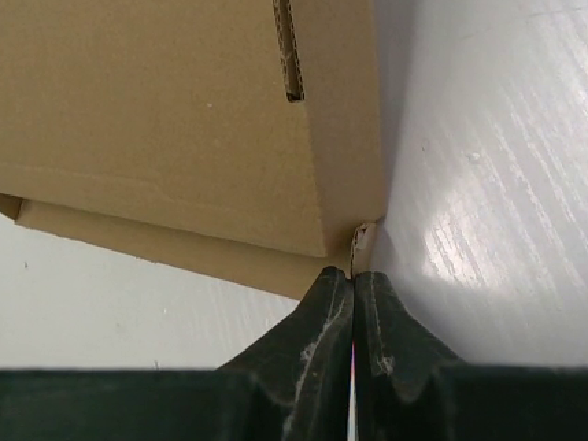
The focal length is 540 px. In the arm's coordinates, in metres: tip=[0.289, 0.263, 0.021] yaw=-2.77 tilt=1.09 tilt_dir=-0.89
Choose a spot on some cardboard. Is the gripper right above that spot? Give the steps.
Cardboard: at (154, 81)
Spot straight below the gripper: (378, 283)
Offset right in the picture ≈ -0.050 m
Offset up in the picture ≈ 0.057 m
Picture right, in the arm's axes = (cos(yaw), sin(yaw)) = (cos(-2.77), sin(-2.77)) = (-0.932, -0.363)
Picture up, in the arm's axes = (-sin(yaw), cos(yaw)) = (0.363, -0.932)
Move = offset right · picture right + offset up · picture up = -0.050 · (-0.932, -0.363) + 0.057 · (0.363, -0.932) = (0.067, -0.035) m
Goal = tip + move = (0.289, 0.263) + (0.067, -0.035) = (0.356, 0.228) m
Distance to move = √(0.067² + (-0.035)²) = 0.076 m
Lined up (within 0.02 m)? 0.076 ≥ 0.02, so no
